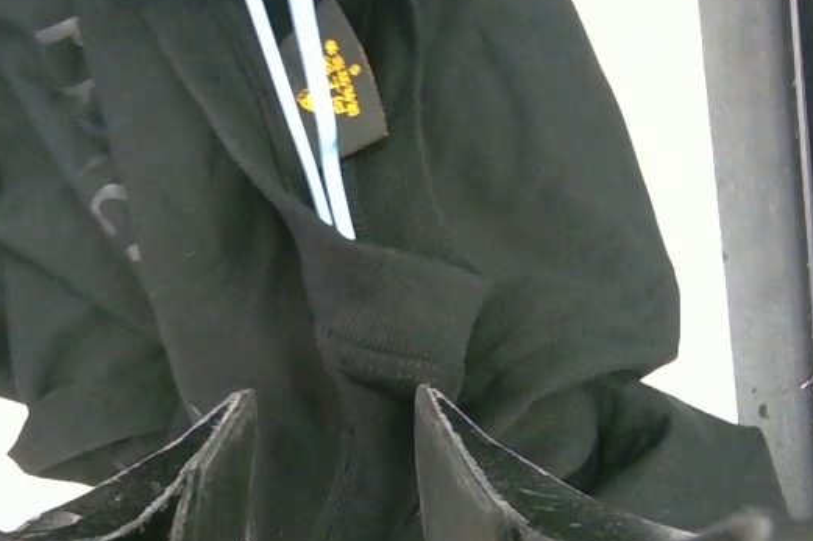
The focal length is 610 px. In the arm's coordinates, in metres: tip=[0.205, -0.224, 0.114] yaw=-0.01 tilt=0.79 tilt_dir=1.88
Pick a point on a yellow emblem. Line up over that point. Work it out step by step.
Yellow emblem: at (336, 81)
Going straight down, the gripper lands at: (342, 398)
Error right in the image ≈ -0.016 m
Error up in the image ≈ 0.089 m
Image right, in the arm's axes = (cos(yaw), sin(yaw)) = (cos(-0.01), sin(-0.01)) = (1.000, -0.010)
Image up, in the arm's axes = (-sin(yaw), cos(yaw)) = (0.010, 1.000)
Move = error right × image right + error up × image up = -0.016 × (1.000, -0.010) + 0.089 × (0.010, 1.000) = (-0.015, 0.089) m
Target = tip + move = (0.205, -0.224) + (-0.015, 0.089) = (0.190, -0.135) m
Distance to move = √((-0.015)² + 0.089²) = 0.090 m
Lined up before the move (within 0.02 m)? 0.090 ≥ 0.02, so no
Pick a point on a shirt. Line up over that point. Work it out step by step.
Shirt: at (489, 233)
Going straight down, the gripper lands at: (342, 398)
Error right in the image ≈ 0.030 m
Error up in the image ≈ 0.042 m
Image right, in the arm's axes = (cos(yaw), sin(yaw)) = (cos(-0.01), sin(-0.01)) = (1.000, -0.010)
Image up, in the arm's axes = (-sin(yaw), cos(yaw)) = (0.010, 1.000)
Move = error right × image right + error up × image up = 0.030 × (1.000, -0.010) + 0.042 × (0.010, 1.000) = (0.030, 0.042) m
Target = tip + move = (0.205, -0.224) + (0.030, 0.042) = (0.235, -0.182) m
Distance to move = √(0.030² + 0.042²) = 0.052 m
Lined up before the move (within 0.02 m)? 0.052 ≥ 0.02, so no
